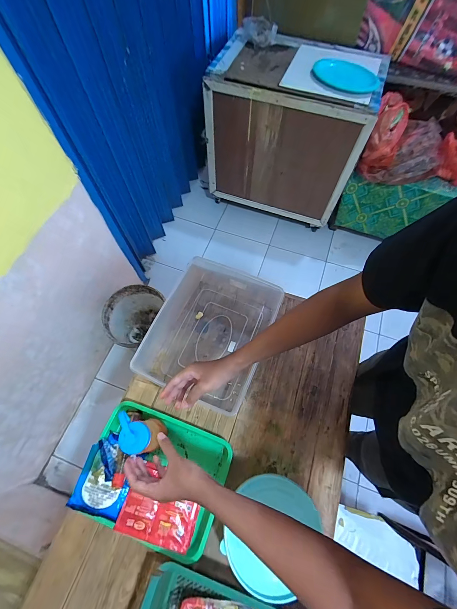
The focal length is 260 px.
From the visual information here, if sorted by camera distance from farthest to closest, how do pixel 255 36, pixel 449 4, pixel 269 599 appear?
pixel 255 36 > pixel 449 4 > pixel 269 599

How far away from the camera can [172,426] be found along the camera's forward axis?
0.679 m

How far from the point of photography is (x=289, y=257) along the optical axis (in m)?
1.826

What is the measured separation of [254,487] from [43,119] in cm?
112.0

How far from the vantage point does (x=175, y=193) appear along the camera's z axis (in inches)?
73.91

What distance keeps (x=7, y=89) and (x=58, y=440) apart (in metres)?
1.449

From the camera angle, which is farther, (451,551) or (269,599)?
(269,599)

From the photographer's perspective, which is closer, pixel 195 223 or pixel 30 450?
pixel 30 450

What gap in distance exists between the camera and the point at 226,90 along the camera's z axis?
1.236m

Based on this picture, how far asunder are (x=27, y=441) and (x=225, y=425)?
105.2cm

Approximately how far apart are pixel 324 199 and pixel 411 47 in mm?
729

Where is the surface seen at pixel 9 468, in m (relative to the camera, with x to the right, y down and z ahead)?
(-0.937, 0.700, 1.128)

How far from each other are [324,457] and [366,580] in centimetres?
36.6

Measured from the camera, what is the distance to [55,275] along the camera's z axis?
1.044 meters

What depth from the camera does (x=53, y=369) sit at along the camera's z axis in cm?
116.5

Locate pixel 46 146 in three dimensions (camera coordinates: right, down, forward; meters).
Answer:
(-0.558, -0.485, 0.809)

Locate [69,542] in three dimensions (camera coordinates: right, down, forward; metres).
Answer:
(-0.360, 0.537, 0.596)

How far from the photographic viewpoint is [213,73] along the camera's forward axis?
1221 millimetres

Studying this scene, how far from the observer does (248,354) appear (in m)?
0.520

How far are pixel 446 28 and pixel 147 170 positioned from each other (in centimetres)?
154.4

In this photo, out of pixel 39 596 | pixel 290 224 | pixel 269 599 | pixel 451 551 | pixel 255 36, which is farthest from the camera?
pixel 290 224

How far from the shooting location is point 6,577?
0.719 metres
